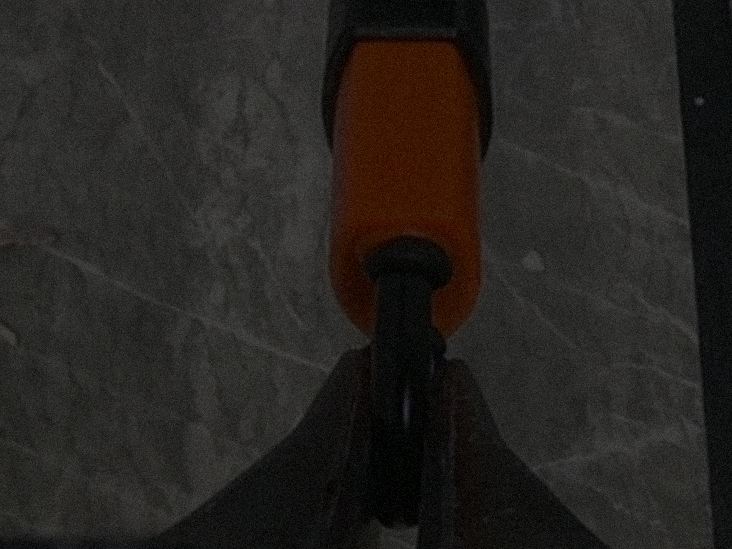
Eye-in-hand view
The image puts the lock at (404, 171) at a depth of 117 millimeters.
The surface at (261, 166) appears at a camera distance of 430 millimeters.
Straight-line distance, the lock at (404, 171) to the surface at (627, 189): 338 millimeters.
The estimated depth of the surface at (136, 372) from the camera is 400 millimeters.
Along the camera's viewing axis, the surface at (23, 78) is 438 millimeters out.
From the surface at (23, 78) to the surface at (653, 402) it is 304 millimeters.
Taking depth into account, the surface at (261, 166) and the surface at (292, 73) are 47 millimeters apart.
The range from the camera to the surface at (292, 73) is 444 millimeters.
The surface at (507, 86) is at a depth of 447 millimeters.
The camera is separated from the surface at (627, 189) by 434 millimeters.
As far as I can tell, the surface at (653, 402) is 404 millimeters from the camera.
